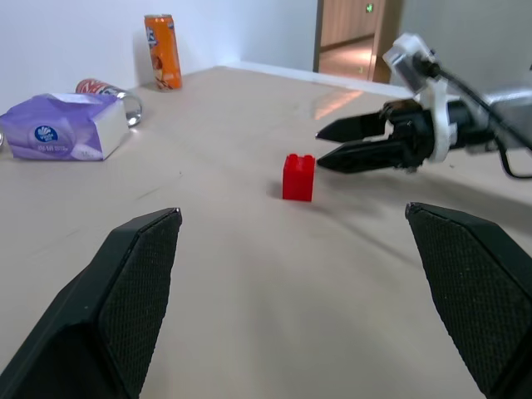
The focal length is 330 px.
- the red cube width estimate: 3.1 cm
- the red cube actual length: 4.6 cm
